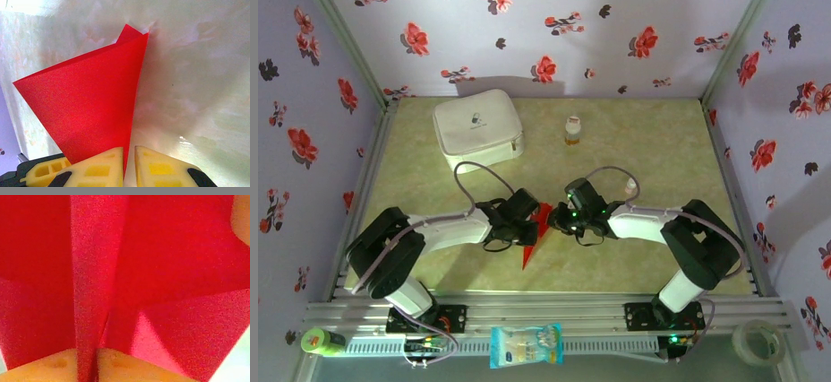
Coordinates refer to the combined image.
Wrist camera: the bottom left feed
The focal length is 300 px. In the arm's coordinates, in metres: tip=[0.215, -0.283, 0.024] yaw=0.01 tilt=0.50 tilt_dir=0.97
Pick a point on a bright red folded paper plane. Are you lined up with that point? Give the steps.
Bright red folded paper plane: at (147, 220)
Spot straight below the gripper: (79, 330)
Error right in the picture ≈ 0.016 m
Error up in the picture ≈ 0.039 m
Picture right, in the arm's axes = (cos(yaw), sin(yaw)) = (cos(0.01), sin(0.01)) = (1.000, 0.010)
Picture up, in the arm's axes = (-sin(yaw), cos(yaw)) = (-0.010, 1.000)
Move = error right * picture right + error up * picture up = 0.016 * (1.000, 0.010) + 0.039 * (-0.010, 1.000) = (0.016, 0.039) m
Target = tip + move = (0.215, -0.283) + (0.016, 0.039) = (0.231, -0.244) m
Distance to move = sqrt(0.016^2 + 0.039^2) = 0.042 m
Lined up (within 0.02 m)? 0.042 >= 0.02, so no
